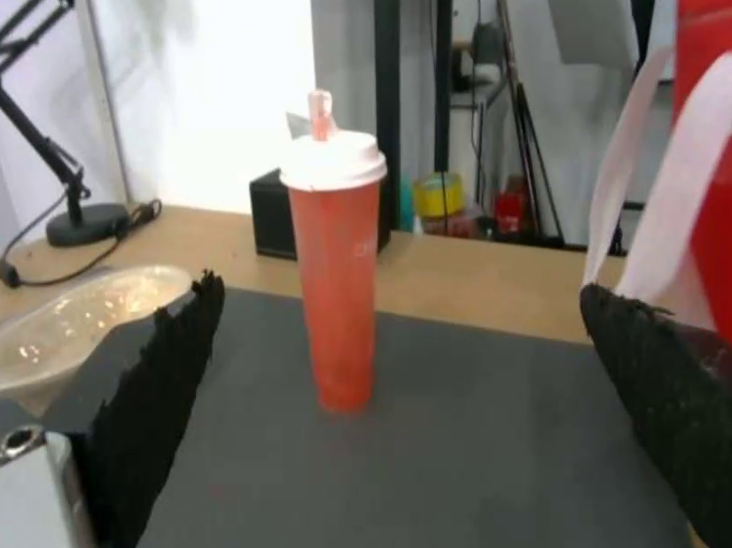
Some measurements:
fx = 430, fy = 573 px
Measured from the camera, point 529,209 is 2558 millimeters away.
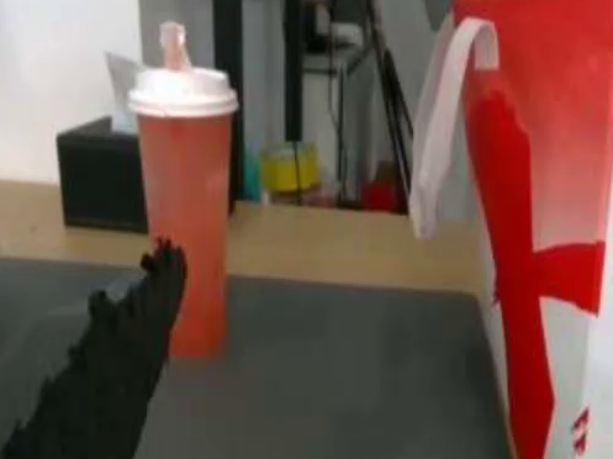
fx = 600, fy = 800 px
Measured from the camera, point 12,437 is 76 millimeters away.
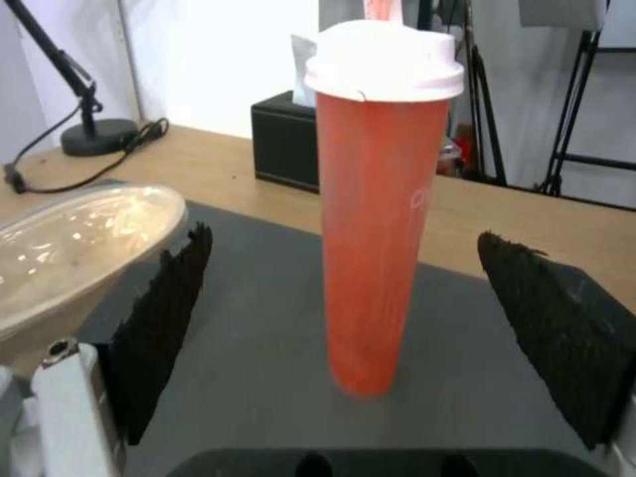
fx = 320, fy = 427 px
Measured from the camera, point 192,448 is 217 millimeters away.
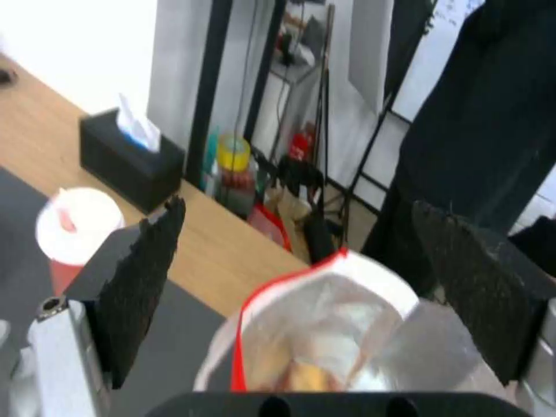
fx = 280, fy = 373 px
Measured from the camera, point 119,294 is 77 millimeters away.
